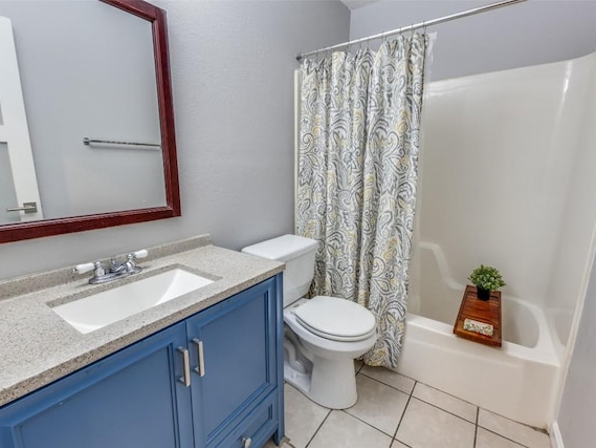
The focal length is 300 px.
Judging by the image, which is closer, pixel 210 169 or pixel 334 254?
pixel 210 169

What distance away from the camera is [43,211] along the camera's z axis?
39.2 inches

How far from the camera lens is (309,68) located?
1818 millimetres

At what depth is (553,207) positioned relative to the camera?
1927 millimetres

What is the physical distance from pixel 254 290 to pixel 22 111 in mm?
929

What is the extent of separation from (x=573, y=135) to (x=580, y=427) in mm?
1590

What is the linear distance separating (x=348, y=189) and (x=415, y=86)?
0.62m

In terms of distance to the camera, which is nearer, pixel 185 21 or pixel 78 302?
pixel 78 302

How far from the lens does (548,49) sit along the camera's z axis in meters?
1.83

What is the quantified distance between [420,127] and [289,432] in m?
1.63

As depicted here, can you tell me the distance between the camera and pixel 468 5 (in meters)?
1.93

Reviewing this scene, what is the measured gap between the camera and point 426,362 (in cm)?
172

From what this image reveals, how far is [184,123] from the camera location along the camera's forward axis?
1349 mm

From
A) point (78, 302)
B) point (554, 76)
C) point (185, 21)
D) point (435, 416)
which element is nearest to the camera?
point (78, 302)

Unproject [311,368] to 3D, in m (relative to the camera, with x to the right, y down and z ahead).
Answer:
(0.08, 0.87, 1.81)

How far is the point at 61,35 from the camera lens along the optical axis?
38.9 inches

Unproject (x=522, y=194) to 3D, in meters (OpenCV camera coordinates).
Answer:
(1.51, -0.20, 2.02)

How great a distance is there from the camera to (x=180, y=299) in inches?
35.9

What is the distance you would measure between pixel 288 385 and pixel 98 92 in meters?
1.71

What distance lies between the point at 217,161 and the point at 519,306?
7.07 ft

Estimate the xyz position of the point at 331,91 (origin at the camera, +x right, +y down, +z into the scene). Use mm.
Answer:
(195, -771, 1755)

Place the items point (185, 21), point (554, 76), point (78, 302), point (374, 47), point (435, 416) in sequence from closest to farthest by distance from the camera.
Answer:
point (78, 302)
point (185, 21)
point (435, 416)
point (554, 76)
point (374, 47)
